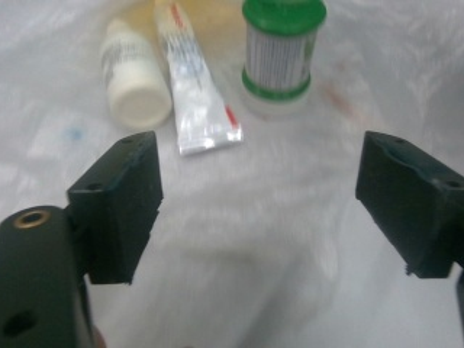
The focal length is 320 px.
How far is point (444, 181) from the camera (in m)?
0.074
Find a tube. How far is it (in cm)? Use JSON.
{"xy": [197, 87], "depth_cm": 18.0}
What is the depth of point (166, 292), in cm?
12.6
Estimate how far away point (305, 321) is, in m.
0.122
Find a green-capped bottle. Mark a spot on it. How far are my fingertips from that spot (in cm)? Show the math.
Where the fingertips would meet: pixel (257, 160), depth: about 10.8 cm
Green-capped bottle: pixel (277, 47), depth: about 14.7 cm
Ahead = object depth - fingertip depth = 14.7 - 10.8 = 3.9 cm
Right of the fingertips: about 1.1 cm
Down from the fingertips: about -5.5 cm
Total distance = sqrt(ahead^2 + right^2 + down^2) = sqrt(3.9^2 + 1.1^2 + (-5.5)^2) = 6.8 cm
